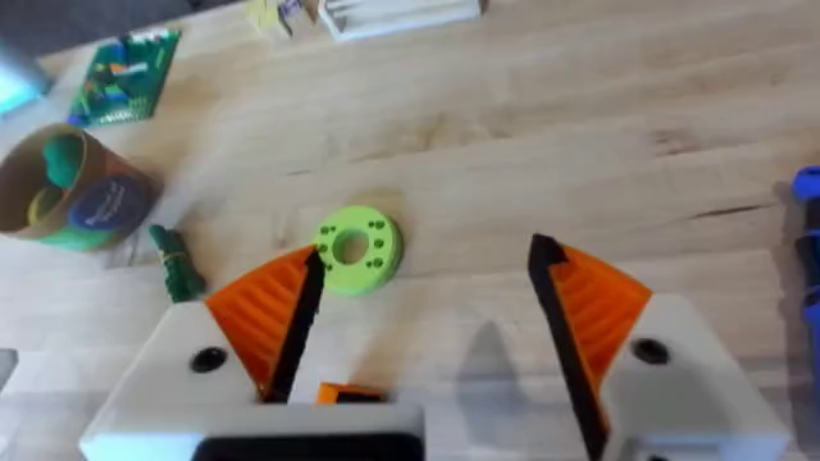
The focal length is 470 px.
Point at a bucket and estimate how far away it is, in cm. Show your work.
Location: (95, 210)
Opposite edges: (63, 248), (88, 134)
Size in pixels = √((88 − 63)² + (248 − 134)²) = 117 px
Physical size ≈ 12.9 cm
Distance from the camera = focal length × physical size / size in pixels = 470 × 12.9 / 117 = 51.8 cm
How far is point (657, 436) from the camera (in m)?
0.094
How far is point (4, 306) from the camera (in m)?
0.591
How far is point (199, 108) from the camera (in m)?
0.630
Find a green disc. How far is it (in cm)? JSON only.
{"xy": [356, 223], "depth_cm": 46.0}
